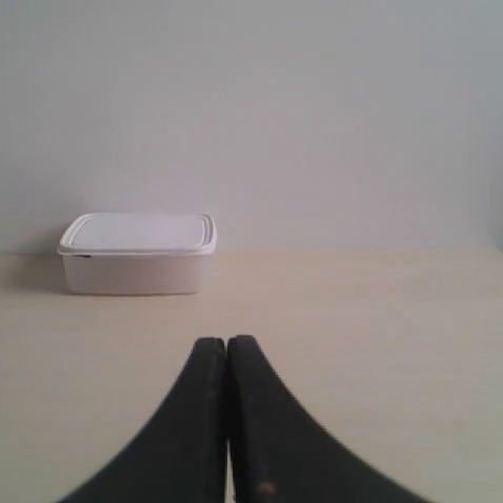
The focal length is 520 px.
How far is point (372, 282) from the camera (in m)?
0.657
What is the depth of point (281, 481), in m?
0.064
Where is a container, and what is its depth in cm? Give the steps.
Pixel: (136, 255)
Edge pixels: (59, 254), (212, 254)
Span in pixels = 212 − 59 = 153 px
Actual span ≈ 17.7 cm
Depth = focal length × actual span / span in pixels = 520 × 17.7 / 153 = 60.2 cm
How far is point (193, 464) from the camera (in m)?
0.069
